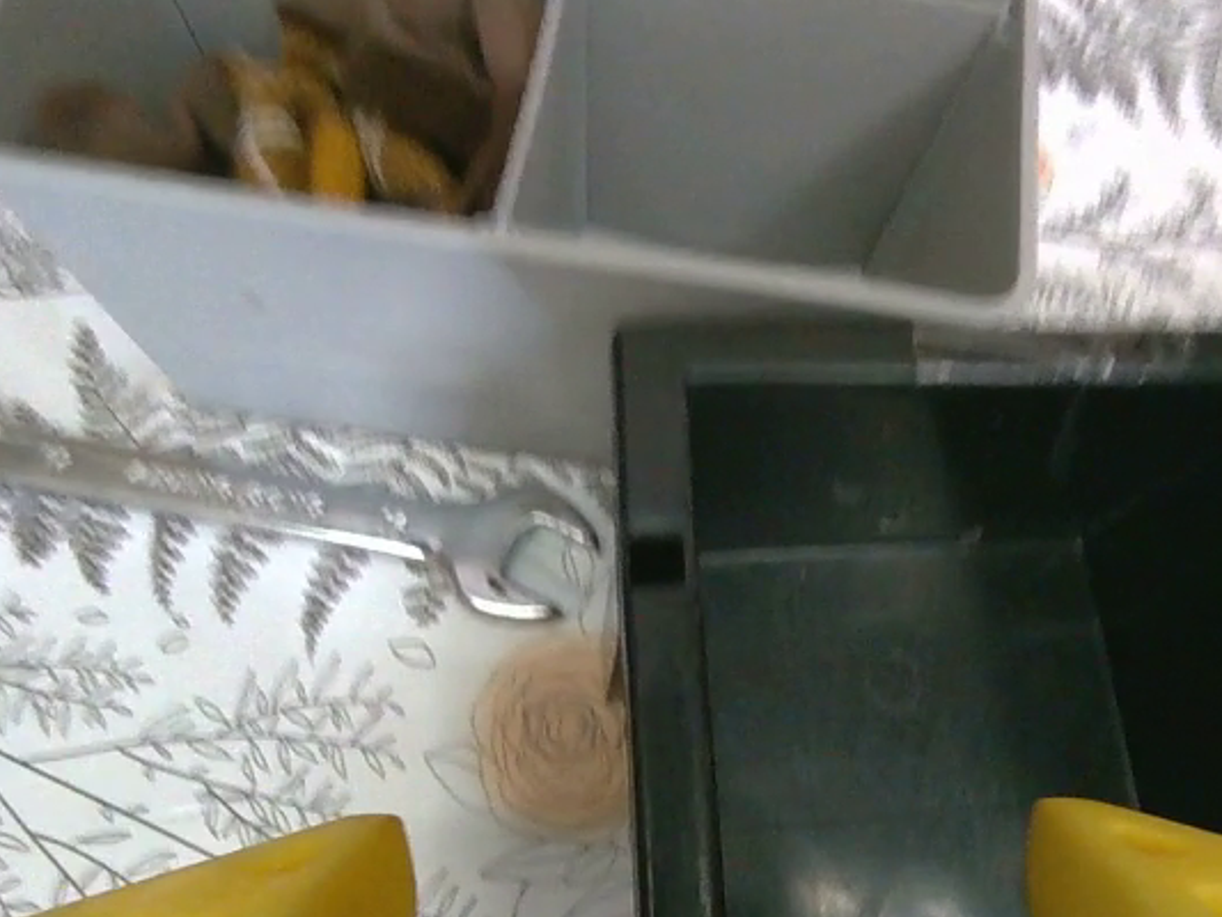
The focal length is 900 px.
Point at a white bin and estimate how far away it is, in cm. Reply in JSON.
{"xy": [743, 143], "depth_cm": 17.8}
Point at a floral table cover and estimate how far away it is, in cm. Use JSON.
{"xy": [182, 693], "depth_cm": 17.3}
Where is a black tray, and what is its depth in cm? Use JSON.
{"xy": [943, 590], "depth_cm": 19.8}
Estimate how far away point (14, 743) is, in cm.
16.6
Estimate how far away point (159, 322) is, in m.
0.16
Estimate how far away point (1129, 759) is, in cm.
19.0
